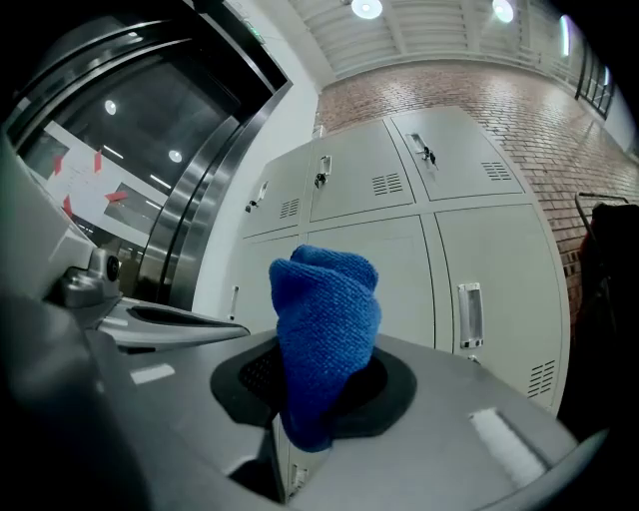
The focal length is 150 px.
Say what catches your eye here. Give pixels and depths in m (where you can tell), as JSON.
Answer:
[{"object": "doors", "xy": [479, 250]}, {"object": "cloth", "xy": [324, 320], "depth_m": 0.055}]

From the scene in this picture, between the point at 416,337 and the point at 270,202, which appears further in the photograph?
the point at 270,202

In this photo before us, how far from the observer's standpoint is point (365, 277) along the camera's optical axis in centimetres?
6.7

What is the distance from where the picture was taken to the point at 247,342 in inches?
2.93

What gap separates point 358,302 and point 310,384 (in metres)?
0.040

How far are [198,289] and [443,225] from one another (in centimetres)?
68.7

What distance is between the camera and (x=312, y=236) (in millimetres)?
380

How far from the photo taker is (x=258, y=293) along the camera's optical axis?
0.394 metres

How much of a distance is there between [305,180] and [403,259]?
0.404 metres

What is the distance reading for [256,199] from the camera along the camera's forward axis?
598 mm

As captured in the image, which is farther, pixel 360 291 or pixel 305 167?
pixel 305 167

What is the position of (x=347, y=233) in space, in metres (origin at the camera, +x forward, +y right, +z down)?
(0.335, 0.065, -0.046)

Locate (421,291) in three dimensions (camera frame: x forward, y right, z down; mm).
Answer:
(226, 176, 66)

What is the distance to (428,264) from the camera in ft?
0.770

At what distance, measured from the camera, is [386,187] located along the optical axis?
0.330 meters

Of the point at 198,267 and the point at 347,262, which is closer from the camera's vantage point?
the point at 347,262

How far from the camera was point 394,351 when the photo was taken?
6.2 cm
